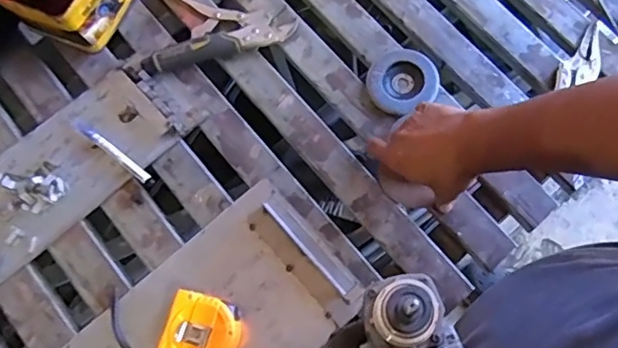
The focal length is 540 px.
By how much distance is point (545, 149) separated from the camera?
1.491ft

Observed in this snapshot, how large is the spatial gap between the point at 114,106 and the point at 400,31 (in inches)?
15.64

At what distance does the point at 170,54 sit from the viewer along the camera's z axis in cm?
73.4

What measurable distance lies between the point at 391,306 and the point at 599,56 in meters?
0.530

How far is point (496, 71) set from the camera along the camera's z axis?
698 mm

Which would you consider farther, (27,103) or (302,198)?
(27,103)

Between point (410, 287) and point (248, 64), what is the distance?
474 mm

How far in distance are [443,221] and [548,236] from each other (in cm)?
94.4

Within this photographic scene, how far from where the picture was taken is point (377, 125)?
0.693m

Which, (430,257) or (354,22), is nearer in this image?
(430,257)

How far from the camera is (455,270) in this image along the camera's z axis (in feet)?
2.075

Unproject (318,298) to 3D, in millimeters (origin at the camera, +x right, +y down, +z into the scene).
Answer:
(14, 147, 645)

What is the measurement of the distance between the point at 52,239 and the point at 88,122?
0.150 m

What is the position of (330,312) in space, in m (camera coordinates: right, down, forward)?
(0.028, 0.162, 0.639)

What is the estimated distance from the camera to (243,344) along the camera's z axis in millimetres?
635

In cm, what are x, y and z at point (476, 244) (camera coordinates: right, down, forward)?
(20.8, 8.7, 64.2)

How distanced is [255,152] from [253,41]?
0.487 feet

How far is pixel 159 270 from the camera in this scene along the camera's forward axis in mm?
684

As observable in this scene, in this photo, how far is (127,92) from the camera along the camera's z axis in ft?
2.420

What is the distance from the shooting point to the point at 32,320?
68.7 cm

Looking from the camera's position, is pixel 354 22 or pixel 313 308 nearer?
pixel 313 308
